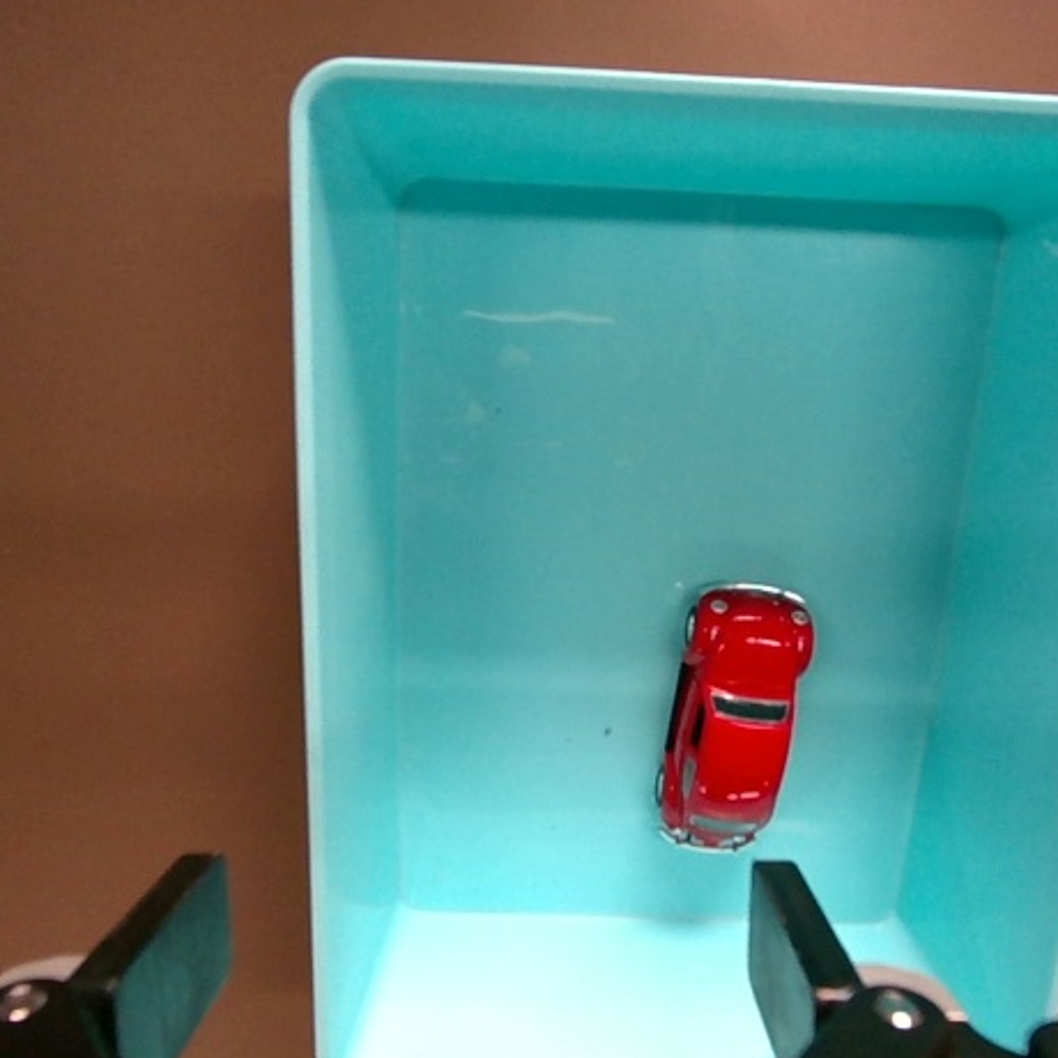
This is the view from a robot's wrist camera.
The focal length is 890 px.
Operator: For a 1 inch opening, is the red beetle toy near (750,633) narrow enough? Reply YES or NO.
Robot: NO
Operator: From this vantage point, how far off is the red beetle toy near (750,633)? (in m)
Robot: 0.33 metres
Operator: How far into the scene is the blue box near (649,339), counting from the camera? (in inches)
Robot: 13 inches
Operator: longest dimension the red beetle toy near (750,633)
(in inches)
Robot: 4 inches
